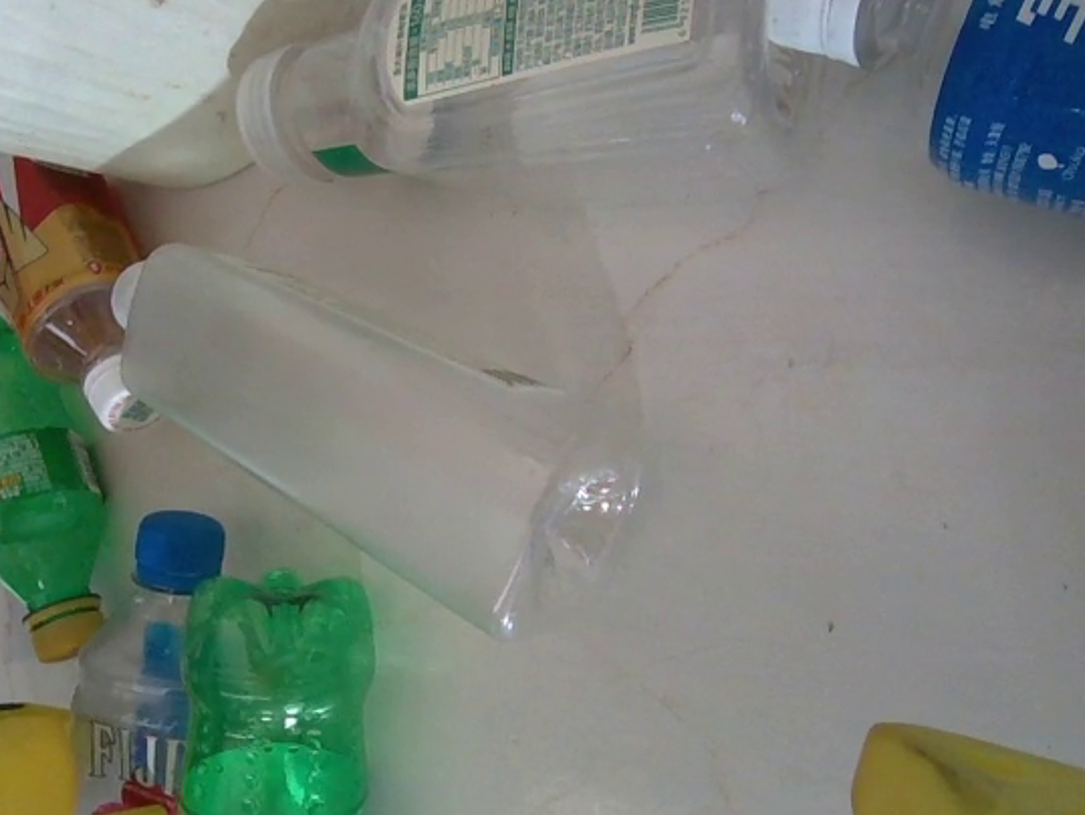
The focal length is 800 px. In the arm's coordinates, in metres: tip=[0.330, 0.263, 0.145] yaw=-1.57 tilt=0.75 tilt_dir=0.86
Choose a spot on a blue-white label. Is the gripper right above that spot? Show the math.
Blue-white label: pixel (1015, 132)
Going straight down, the gripper lands at: (760, 609)
Offset right in the image ≈ 0.053 m
Offset up in the image ≈ 0.090 m
Image right, in the arm's axes = (cos(yaw), sin(yaw)) = (cos(-1.57), sin(-1.57)) = (0.001, -1.000)
Image up, in the arm's axes = (-sin(yaw), cos(yaw)) = (1.000, 0.001)
Move = offset right · image right + offset up · image up = 0.053 · (0.001, -1.000) + 0.090 · (1.000, 0.001) = (0.090, -0.053) m
Target = tip + move = (0.330, 0.263) + (0.090, -0.053) = (0.420, 0.210) m
Distance to move = √(0.090² + (-0.053)²) = 0.104 m
Lined up (within 0.02 m)? 0.104 ≥ 0.02, so no
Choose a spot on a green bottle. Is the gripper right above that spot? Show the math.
Green bottle: pixel (17, 475)
Going straight down, the gripper lands at: (760, 609)
Offset right in the image ≈ -0.290 m
Offset up in the image ≈ 0.031 m
Image right, in the arm's axes = (cos(yaw), sin(yaw)) = (cos(-1.57), sin(-1.57)) = (0.001, -1.000)
Image up, in the arm's axes = (-sin(yaw), cos(yaw)) = (1.000, 0.001)
Move = offset right · image right + offset up · image up = -0.290 · (0.001, -1.000) + 0.031 · (1.000, 0.001) = (0.031, 0.290) m
Target = tip + move = (0.330, 0.263) + (0.031, 0.290) = (0.361, 0.553) m
Distance to move = √(0.031² + 0.290²) = 0.292 m
Lined up (within 0.02 m)? 0.292 ≥ 0.02, so no
